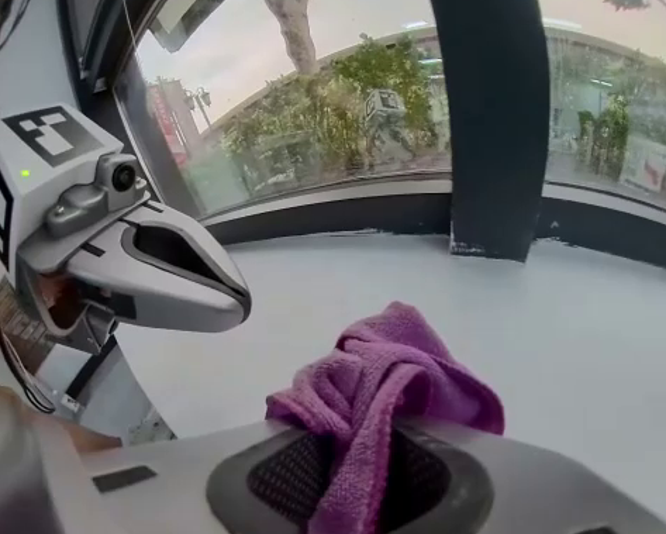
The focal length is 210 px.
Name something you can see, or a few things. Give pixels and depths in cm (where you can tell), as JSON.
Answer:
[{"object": "dark upright mullion", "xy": [487, 104]}, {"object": "cloth", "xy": [380, 371], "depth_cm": 8.3}]

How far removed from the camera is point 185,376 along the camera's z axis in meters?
0.185

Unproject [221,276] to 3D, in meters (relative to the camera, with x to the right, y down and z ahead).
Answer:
(-0.068, 0.005, 0.125)

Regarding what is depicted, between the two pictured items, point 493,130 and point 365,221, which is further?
point 365,221

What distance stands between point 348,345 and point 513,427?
0.100 metres

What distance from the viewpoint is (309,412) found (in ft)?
0.237

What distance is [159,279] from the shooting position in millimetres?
98

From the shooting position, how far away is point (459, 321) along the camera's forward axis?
0.132 m

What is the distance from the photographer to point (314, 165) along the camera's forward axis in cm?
36.7

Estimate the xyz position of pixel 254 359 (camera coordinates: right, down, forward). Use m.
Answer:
(-0.071, 0.080, 0.172)

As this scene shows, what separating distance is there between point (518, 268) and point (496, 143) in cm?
10.8

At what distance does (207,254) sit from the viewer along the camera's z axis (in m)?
0.132

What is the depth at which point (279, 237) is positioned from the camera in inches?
14.45

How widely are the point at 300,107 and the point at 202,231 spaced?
293 millimetres

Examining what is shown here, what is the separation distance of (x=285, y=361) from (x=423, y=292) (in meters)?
0.128

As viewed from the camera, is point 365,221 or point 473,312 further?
point 365,221

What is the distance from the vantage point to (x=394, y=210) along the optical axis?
24.1 cm

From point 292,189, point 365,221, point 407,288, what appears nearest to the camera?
point 407,288
